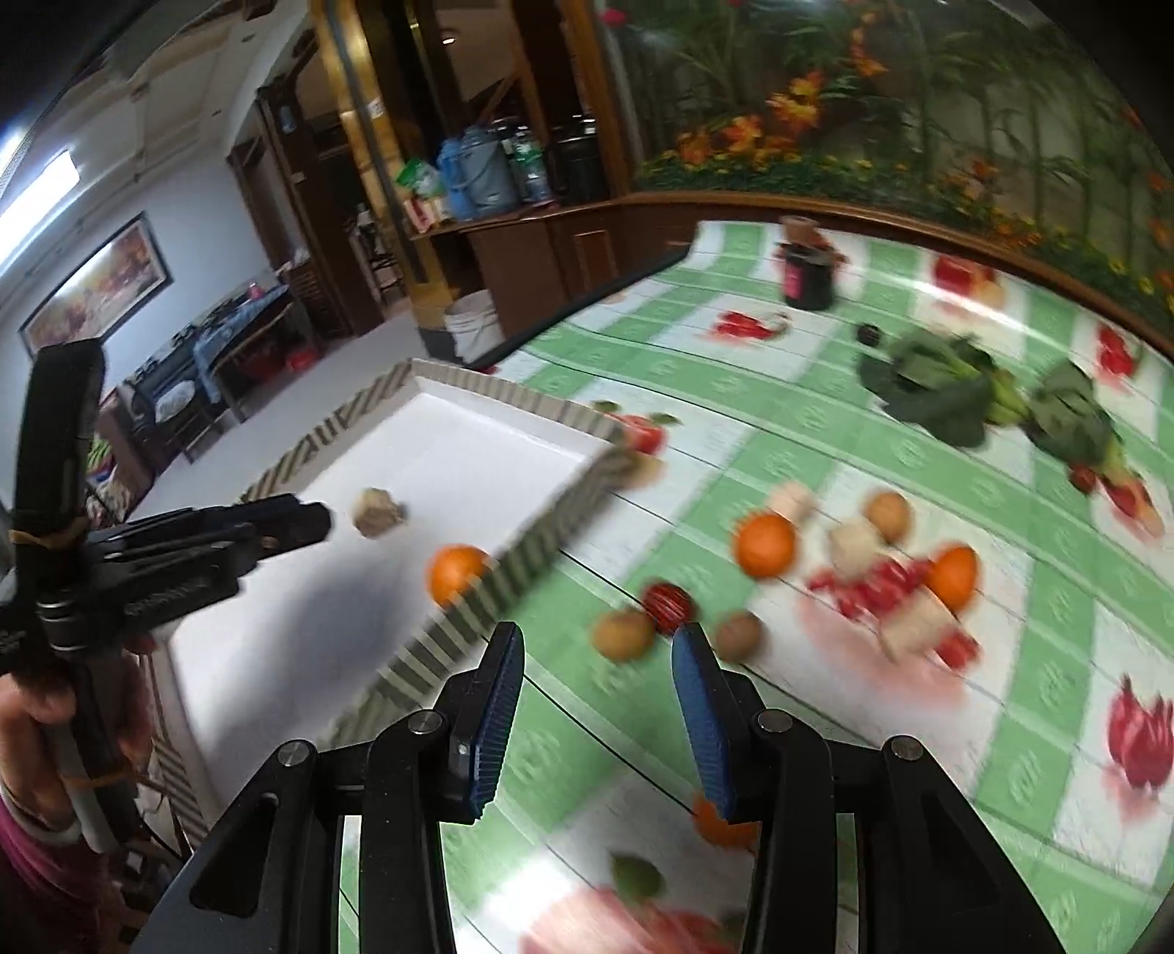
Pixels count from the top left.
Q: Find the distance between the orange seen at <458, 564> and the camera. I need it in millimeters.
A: Approximately 199 millimeters.
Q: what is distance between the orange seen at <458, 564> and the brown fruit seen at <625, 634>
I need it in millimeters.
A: Roughly 81 millimeters.
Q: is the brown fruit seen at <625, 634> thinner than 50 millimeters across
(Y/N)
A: Y
